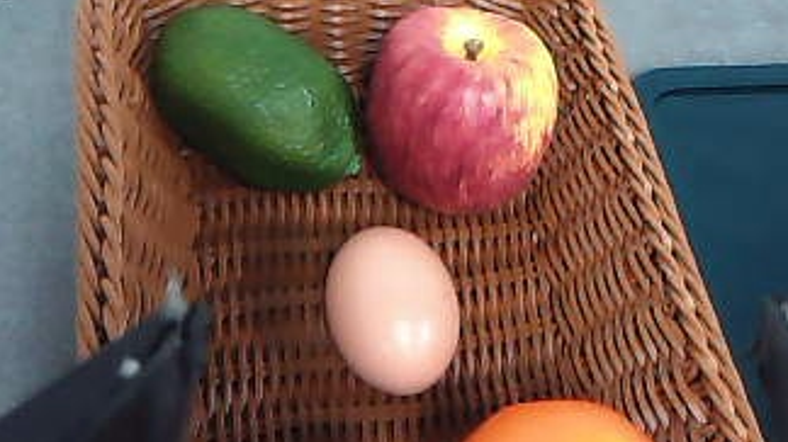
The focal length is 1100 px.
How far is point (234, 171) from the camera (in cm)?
40.4
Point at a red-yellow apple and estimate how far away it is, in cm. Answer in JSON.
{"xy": [460, 108], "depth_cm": 37.8}
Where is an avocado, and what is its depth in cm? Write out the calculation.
Position in the image: (259, 100)
Edge pixels: (162, 30), (356, 172)
Size in pixels = √((356 − 162)² + (172 − 30)²) = 240 px
Real size ≈ 8.6 cm
Distance = focal length × real size ÷ size in pixels = 1100 × 8.6 ÷ 240 = 39.4 cm
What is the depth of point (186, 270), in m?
0.39
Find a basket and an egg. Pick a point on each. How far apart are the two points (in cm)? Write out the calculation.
Basket: at (122, 190), depth ≈ 35.0 cm
Egg: at (392, 309), depth ≈ 35.7 cm
Difference across the image ≈ 9.3 cm
Depth difference = 35.7 − 35.0 = 0.7 cm
Total distance = √(difference across the image² + depth difference²) = √(9.3² + 0.7²) = 9.3 cm
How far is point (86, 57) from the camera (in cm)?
37.5
